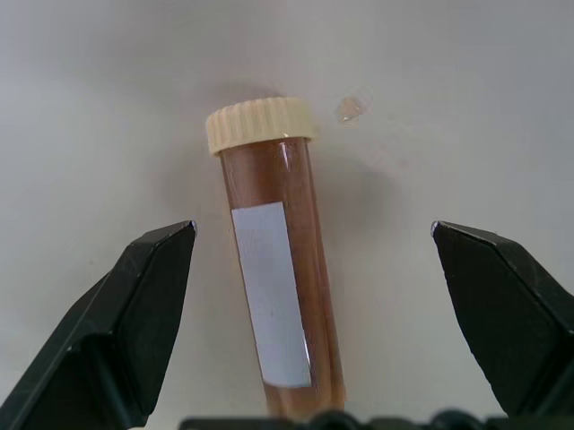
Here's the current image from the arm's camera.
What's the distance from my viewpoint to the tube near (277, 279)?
Roughly 114 mm.

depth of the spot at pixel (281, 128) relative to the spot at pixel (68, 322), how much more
49 mm, approximately.

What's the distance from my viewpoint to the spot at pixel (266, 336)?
Roughly 119 mm from the viewpoint.

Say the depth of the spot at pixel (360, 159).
I'd estimate 136 mm.

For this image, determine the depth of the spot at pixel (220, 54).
Its depth is about 132 mm.

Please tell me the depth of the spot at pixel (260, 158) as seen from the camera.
111 mm.

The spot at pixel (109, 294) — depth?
Maybe 64 mm.

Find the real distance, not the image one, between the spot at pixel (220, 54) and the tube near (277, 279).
It comes to 86 mm.

